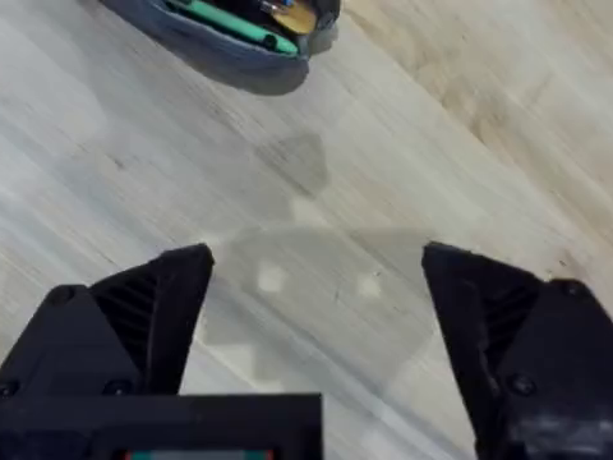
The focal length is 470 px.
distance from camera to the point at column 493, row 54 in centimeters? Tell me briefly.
39.6 centimeters from the camera.
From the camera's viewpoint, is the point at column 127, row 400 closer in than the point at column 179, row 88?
yes
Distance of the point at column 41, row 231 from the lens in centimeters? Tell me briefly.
Looks like 36.0 centimeters.
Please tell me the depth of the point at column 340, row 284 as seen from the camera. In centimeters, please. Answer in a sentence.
I'd estimate 38.9 centimeters.
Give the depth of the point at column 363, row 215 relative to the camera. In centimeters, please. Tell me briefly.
Roughly 38.9 centimeters from the viewpoint.
